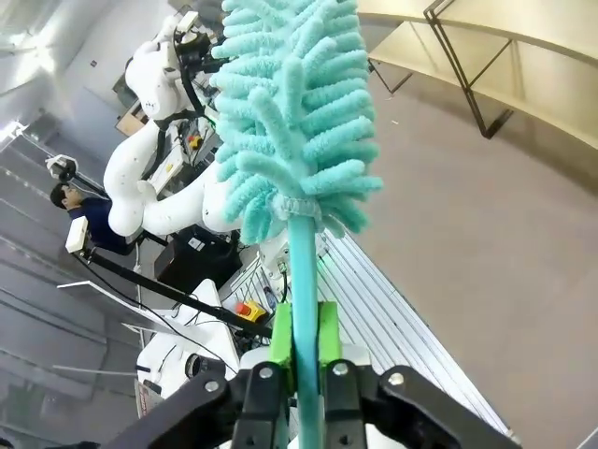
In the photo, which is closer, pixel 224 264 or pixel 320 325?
pixel 320 325

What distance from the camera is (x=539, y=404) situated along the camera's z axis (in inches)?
15.90

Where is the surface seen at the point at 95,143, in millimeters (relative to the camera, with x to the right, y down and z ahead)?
(-3648, -1578, 5157)

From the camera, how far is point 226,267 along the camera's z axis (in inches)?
100.81

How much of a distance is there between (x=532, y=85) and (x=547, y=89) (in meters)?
0.03

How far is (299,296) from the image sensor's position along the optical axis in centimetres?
12.1

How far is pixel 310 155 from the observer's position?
11.6cm

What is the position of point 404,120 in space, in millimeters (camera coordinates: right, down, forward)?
(306, -325, 918)

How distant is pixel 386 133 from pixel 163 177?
194.8 cm

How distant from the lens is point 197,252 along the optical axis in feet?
7.76

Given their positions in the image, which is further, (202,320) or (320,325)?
(202,320)

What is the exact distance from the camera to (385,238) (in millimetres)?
781

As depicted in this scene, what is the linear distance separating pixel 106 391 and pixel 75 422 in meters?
0.52

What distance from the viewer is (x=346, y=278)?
86.7 cm

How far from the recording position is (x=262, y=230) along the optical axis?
13.2cm

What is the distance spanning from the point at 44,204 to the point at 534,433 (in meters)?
4.90

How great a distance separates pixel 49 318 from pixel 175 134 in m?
2.25

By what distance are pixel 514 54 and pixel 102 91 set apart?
21.328 ft

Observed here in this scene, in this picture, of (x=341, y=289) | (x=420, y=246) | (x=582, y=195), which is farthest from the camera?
(x=341, y=289)

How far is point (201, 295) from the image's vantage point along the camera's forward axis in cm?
123.1

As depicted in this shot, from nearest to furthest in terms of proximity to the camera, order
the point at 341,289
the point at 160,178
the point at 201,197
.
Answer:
the point at 341,289
the point at 201,197
the point at 160,178

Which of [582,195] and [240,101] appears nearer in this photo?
[240,101]

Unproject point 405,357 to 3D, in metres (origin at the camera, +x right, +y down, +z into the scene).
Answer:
(0.228, 0.270, 0.665)
